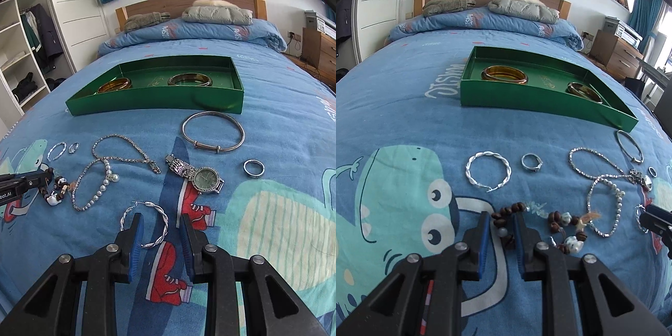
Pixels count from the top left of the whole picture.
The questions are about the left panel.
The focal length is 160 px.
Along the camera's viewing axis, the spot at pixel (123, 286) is 4 inches out.
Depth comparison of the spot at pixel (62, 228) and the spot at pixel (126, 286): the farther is the spot at pixel (62, 228).
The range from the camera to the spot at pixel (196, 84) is 10 inches.
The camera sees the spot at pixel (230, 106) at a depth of 7 inches.
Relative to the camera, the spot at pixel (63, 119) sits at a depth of 11 inches.
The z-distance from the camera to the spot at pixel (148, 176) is 6 inches.
